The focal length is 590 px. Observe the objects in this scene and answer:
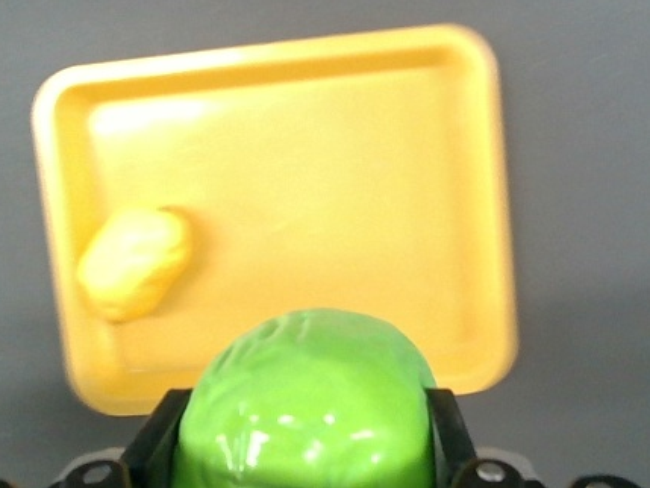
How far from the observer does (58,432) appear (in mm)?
493

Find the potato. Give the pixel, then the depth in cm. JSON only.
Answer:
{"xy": [135, 261], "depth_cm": 42.0}

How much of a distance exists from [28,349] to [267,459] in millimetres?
430

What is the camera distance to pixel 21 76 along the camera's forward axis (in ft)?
1.49

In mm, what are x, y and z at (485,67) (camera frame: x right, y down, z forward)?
(112, -123, 401)

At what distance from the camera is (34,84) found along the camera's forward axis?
455 millimetres

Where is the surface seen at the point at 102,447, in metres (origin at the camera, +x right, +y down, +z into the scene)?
(-0.183, 0.168, 0.492)

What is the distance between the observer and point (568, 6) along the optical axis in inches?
16.38

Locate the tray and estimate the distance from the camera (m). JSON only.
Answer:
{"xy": [347, 184], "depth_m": 0.444}

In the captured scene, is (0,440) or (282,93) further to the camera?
(0,440)

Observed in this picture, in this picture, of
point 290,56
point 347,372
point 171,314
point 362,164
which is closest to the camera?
point 347,372

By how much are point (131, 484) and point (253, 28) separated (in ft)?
1.25

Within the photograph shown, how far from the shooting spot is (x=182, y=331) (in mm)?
471

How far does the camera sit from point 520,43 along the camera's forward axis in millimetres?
422

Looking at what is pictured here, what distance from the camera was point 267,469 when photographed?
12.4 centimetres

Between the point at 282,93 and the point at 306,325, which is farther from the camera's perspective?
the point at 282,93

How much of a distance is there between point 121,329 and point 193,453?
1.203 ft

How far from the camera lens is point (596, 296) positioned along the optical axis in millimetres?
444
